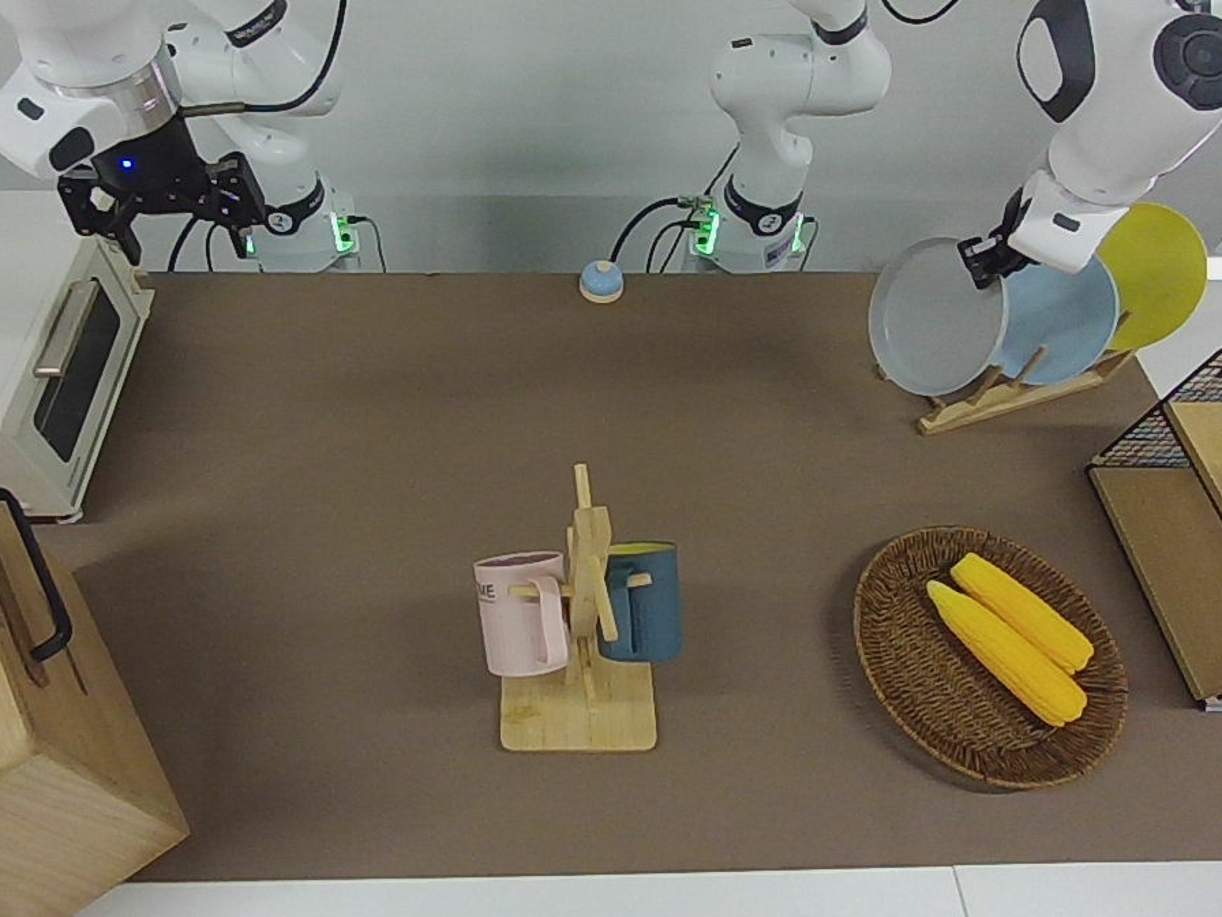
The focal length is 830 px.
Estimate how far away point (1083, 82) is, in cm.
66.1
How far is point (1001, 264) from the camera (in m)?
0.873
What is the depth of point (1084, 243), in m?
0.725
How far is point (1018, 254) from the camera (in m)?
0.842
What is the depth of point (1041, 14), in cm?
68.2
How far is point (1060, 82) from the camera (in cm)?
67.4
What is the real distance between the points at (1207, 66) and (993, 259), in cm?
29.8
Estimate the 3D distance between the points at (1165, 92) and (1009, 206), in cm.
20.8
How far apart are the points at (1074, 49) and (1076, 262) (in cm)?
17.5
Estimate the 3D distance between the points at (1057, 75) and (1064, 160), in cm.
7.2
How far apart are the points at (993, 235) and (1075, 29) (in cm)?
22.0
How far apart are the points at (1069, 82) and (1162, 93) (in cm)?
7.5
